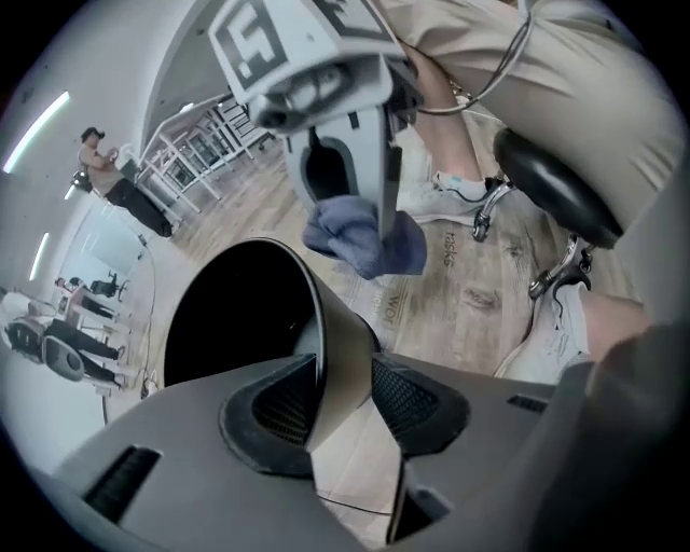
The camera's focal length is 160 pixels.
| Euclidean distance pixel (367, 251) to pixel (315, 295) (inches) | 1.7 |
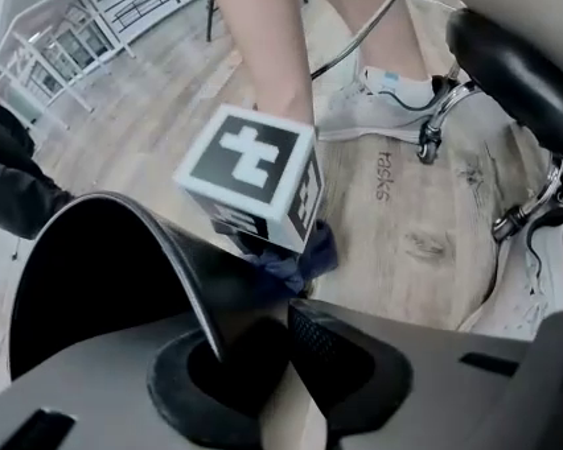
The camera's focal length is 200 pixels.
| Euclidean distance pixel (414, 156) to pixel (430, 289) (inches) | 9.0 |
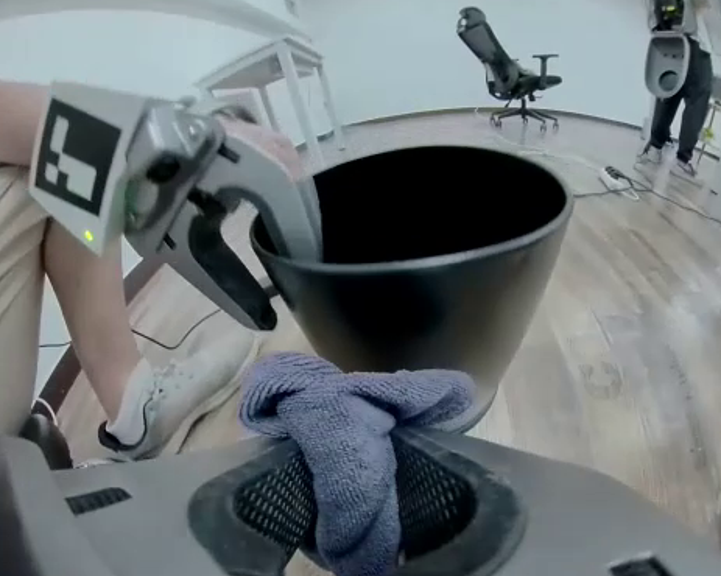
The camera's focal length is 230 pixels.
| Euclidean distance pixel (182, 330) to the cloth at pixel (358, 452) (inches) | 24.9 |
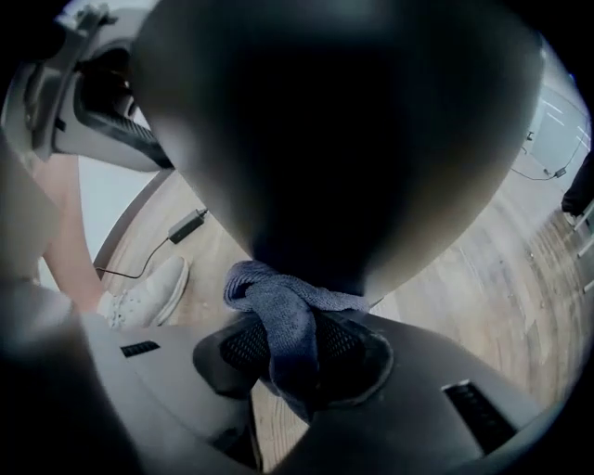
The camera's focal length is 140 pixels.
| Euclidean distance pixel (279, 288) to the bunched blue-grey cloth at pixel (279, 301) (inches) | 0.3 |
